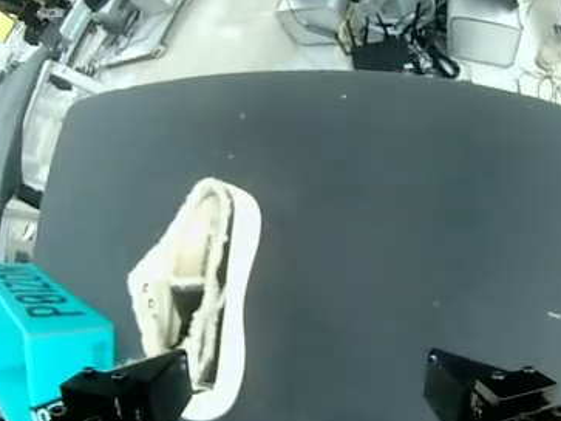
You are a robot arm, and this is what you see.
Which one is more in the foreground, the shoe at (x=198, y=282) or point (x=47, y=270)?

the shoe at (x=198, y=282)

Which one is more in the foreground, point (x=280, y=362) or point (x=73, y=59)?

point (x=280, y=362)

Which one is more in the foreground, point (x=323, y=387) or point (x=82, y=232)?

point (x=323, y=387)

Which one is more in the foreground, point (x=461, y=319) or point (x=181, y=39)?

point (x=461, y=319)

